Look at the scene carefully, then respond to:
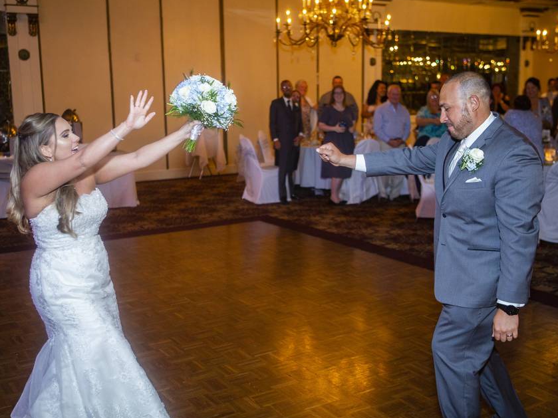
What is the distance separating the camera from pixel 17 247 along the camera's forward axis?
276 inches

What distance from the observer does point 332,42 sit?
849cm

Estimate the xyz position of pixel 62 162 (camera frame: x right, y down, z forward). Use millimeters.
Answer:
(-852, -184, 2565)

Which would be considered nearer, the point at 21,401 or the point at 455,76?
the point at 455,76

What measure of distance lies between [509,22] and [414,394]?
15316mm

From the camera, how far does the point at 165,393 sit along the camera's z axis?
3520 mm

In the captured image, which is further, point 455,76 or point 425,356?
point 425,356

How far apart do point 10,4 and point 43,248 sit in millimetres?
8788

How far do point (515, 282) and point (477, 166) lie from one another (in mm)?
453

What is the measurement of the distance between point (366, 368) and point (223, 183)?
820 cm

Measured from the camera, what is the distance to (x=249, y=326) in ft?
14.9

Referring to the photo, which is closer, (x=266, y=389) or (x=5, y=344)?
(x=266, y=389)

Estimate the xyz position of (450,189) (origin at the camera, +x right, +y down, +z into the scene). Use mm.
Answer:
(679, -79, 2555)

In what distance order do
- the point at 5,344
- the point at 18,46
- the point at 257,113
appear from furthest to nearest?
the point at 257,113, the point at 18,46, the point at 5,344

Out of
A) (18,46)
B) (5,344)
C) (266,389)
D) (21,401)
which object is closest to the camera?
(21,401)

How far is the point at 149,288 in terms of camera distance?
549 centimetres

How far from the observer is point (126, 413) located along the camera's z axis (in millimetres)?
2715

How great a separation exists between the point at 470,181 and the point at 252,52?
1096cm

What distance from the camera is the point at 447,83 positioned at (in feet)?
8.31

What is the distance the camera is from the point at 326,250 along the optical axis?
677 centimetres

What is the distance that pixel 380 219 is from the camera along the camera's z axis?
829 cm

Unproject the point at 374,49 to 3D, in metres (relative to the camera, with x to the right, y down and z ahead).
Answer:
(2.13, -3.55, 14.40)

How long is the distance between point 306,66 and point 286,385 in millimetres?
10702
